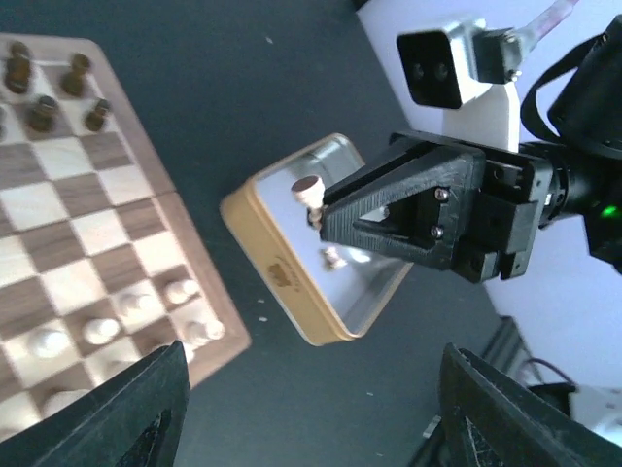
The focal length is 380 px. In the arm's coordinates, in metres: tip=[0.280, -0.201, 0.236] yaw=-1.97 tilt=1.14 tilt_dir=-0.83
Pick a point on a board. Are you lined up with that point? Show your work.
Board: at (98, 233)
Spot straight below the gripper: (82, 416)
Gap right in the picture ≈ -0.029 m, ignoring height (the point only appears right of the landing spot because of the viewpoint)
Gap up in the picture ≈ 0.113 m
Picture right, in the arm's axes = (cos(yaw), sin(yaw)) = (cos(-1.97), sin(-1.97)) = (-0.389, -0.921)
Picture up, in the arm's axes = (-sin(yaw), cos(yaw)) = (0.921, -0.389)
Move = gap right · picture right + gap up · picture up = -0.029 · (-0.389, -0.921) + 0.113 · (0.921, -0.389) = (0.115, -0.017) m
Goal = tip + move = (0.280, -0.201) + (0.115, -0.017) = (0.395, -0.218) m
Length of the move = √(0.115² + (-0.017)²) = 0.116 m
Lined up (within 0.02 m)? 0.116 ≥ 0.02, so no
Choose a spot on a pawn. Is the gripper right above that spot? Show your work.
Pawn: at (95, 117)
Spot straight below the gripper: (82, 416)
Gap right in the picture ≈ -0.057 m, ignoring height (the point only appears right of the landing spot because of the viewpoint)
Gap up in the picture ≈ 0.193 m
Picture right, in the arm's axes = (cos(yaw), sin(yaw)) = (cos(-1.97), sin(-1.97)) = (-0.389, -0.921)
Picture up, in the arm's axes = (-sin(yaw), cos(yaw)) = (0.921, -0.389)
Move = gap right · picture right + gap up · picture up = -0.057 · (-0.389, -0.921) + 0.193 · (0.921, -0.389) = (0.200, -0.023) m
Goal = tip + move = (0.280, -0.201) + (0.200, -0.023) = (0.480, -0.224) m
Length of the move = √(0.200² + (-0.023)²) = 0.201 m
Lined up (within 0.02 m)? 0.201 ≥ 0.02, so no
